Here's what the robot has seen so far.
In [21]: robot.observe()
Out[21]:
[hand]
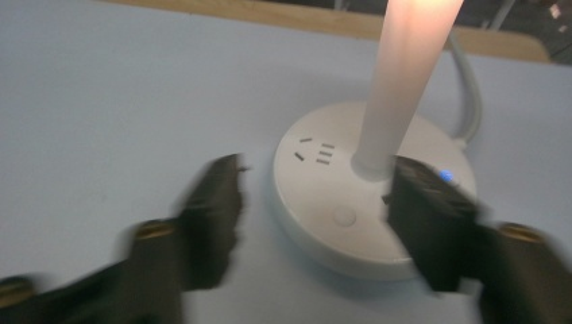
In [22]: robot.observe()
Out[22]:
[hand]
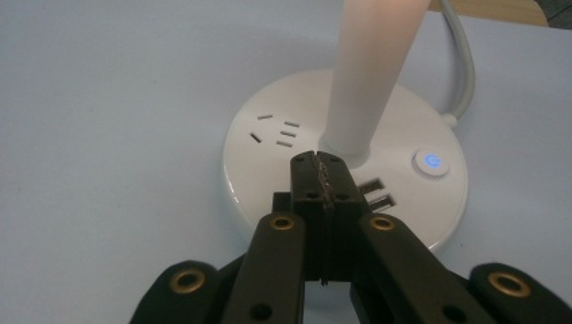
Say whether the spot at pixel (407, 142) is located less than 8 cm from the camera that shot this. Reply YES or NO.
NO
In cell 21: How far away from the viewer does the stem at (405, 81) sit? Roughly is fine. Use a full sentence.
The distance between the lens and the stem at (405, 81) is 11 cm.
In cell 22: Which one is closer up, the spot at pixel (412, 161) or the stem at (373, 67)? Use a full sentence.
Looking at the spot at pixel (412, 161) and the stem at (373, 67), what sits nearer the lens is the stem at (373, 67).
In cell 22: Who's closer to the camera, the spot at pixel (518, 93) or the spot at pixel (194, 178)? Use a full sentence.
Checking the spot at pixel (518, 93) against the spot at pixel (194, 178), the one with less depth is the spot at pixel (194, 178).
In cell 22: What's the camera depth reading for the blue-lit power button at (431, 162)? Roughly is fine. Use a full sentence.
The blue-lit power button at (431, 162) has a depth from the camera of 14 cm.
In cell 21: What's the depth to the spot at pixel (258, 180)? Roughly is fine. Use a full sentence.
From where the picture was taken, the spot at pixel (258, 180) is about 20 cm away.
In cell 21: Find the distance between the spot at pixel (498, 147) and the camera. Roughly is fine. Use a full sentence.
The picture puts the spot at pixel (498, 147) at a depth of 22 cm.
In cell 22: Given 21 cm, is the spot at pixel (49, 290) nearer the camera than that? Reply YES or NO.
YES
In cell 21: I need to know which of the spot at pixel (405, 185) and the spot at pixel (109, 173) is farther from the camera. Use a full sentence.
Of the spot at pixel (405, 185) and the spot at pixel (109, 173), the camera is farther from the spot at pixel (109, 173).
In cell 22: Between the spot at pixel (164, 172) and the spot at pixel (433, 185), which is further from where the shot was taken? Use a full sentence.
When the spot at pixel (433, 185) and the spot at pixel (164, 172) are compared by camera distance, the farther is the spot at pixel (164, 172).
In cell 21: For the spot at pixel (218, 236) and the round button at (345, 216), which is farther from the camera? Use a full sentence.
Comparing the round button at (345, 216) and the spot at pixel (218, 236), the more distant object is the round button at (345, 216).
